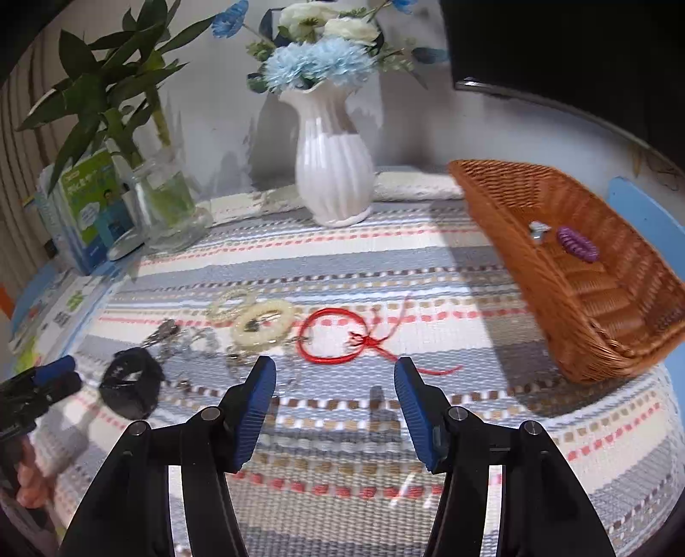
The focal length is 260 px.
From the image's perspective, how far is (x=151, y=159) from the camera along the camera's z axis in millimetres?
263

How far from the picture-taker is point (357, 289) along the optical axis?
0.749 feet

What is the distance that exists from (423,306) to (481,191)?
116 mm

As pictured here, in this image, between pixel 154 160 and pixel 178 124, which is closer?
pixel 154 160

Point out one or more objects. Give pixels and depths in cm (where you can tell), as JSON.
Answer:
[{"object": "dark screen", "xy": [578, 56]}, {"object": "red cord bracelet", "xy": [332, 339]}, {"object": "cream bead bracelet", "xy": [262, 328]}, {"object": "purple hair tie", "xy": [577, 244]}, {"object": "black watch", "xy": [131, 381], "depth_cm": 14.6}, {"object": "wicker basket", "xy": [600, 326]}]

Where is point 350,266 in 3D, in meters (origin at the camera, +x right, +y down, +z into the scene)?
(0.012, -0.025, 0.253)

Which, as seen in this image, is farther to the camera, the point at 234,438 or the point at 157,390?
the point at 157,390

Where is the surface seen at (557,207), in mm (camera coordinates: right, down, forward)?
(293, -114, 247)

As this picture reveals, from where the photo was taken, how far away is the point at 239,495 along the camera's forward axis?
113 millimetres

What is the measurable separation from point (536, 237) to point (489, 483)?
217mm

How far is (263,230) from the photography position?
344 millimetres

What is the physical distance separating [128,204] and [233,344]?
1.612ft

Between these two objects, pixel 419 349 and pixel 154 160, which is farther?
pixel 154 160

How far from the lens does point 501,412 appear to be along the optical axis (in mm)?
125

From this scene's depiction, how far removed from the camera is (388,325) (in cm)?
19.3

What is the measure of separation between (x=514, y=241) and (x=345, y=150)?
0.19m

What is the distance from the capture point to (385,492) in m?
0.11

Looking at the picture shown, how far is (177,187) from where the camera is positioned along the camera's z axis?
0.31 m
